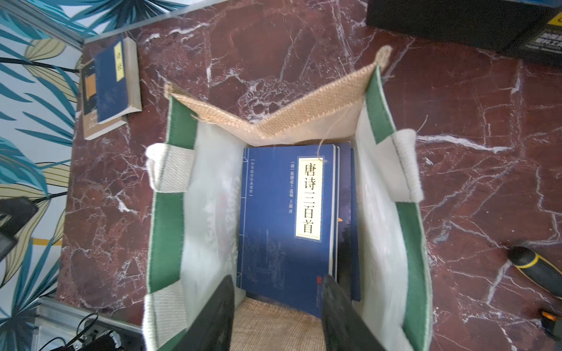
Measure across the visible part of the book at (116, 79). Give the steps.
Actual size: about 18.9 cm
Edge pixels: (113, 43), (119, 116)
Size in pixels = sqrt((119 - 113)^2 + (116 - 43)^2) = 73 px
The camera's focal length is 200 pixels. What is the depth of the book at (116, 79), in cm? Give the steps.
Distance = focal length * actual size / size in pixels = 200 * 18.9 / 73 = 51.8 cm
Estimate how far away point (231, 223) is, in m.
0.258
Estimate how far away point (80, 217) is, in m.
0.543
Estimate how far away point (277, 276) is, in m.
0.245
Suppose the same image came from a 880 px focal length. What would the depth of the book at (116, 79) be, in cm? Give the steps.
Distance = focal length * actual size / size in pixels = 880 * 18.9 / 73 = 227.8 cm
